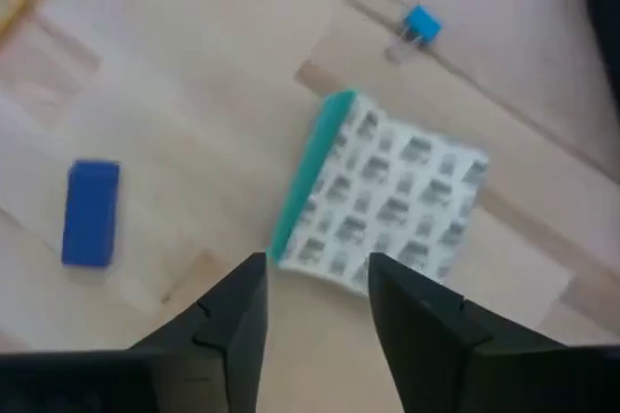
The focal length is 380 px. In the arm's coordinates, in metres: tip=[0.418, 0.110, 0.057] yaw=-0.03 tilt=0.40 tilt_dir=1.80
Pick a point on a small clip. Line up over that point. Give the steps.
Small clip: at (419, 26)
Going straight down, the gripper lands at: (328, 248)
Offset right in the image ≈ 0.041 m
Offset up in the image ≈ 0.099 m
Image right, in the arm's axes = (cos(yaw), sin(yaw)) = (cos(-0.03), sin(-0.03)) = (1.000, -0.030)
Image up, in the arm's axes = (-sin(yaw), cos(yaw)) = (0.030, 1.000)
Move = offset right × image right + offset up × image up = 0.041 × (1.000, -0.030) + 0.099 × (0.030, 1.000) = (0.044, 0.098) m
Target = tip + move = (0.418, 0.110) + (0.044, 0.098) = (0.462, 0.208) m
Length of the move = √(0.044² + 0.098²) = 0.107 m
Lined up already (within 0.02 m)? 0.107 ≥ 0.02, so no
